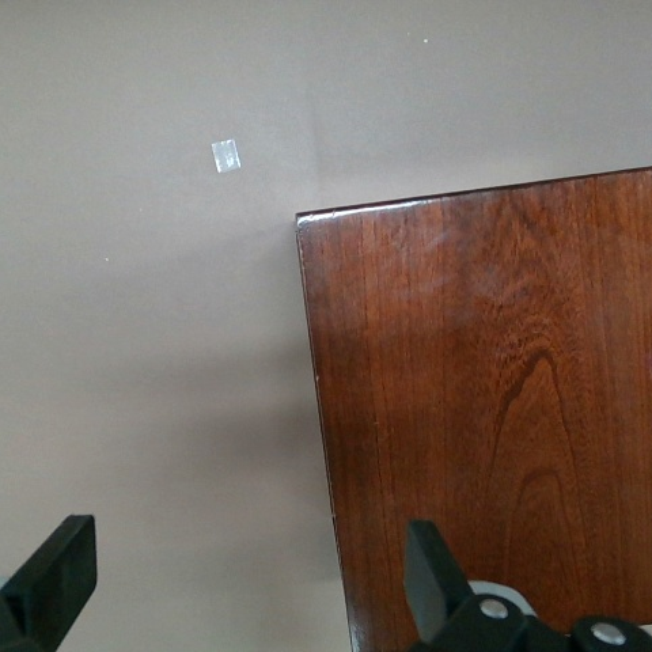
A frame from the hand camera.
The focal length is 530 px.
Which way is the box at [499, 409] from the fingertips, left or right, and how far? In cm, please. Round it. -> It comes to 16 centimeters right.
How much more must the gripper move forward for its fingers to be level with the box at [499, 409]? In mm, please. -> That'd be 205 millimeters.
